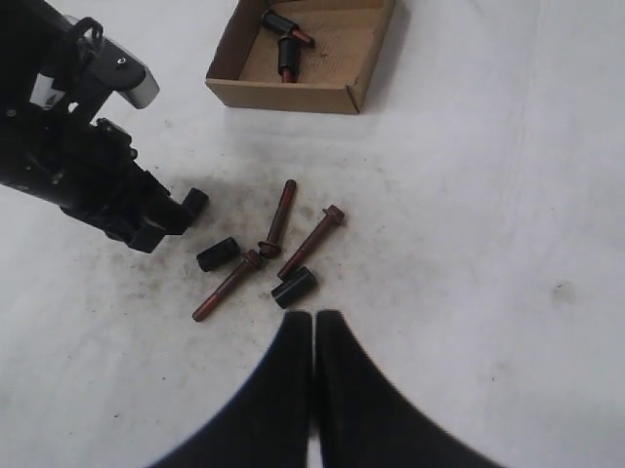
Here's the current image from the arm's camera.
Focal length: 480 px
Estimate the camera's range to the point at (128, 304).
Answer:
About 436 mm.
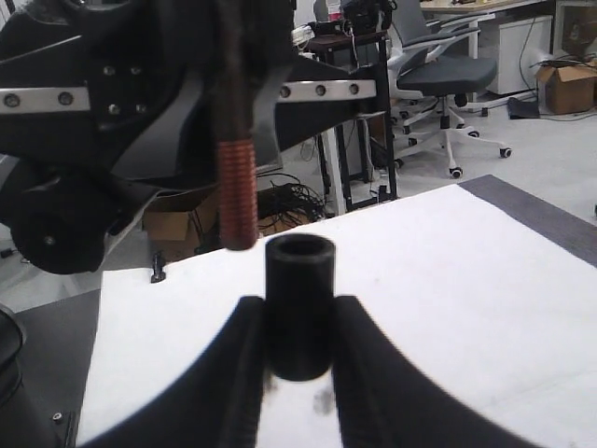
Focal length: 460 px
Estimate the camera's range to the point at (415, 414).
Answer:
About 68 mm.
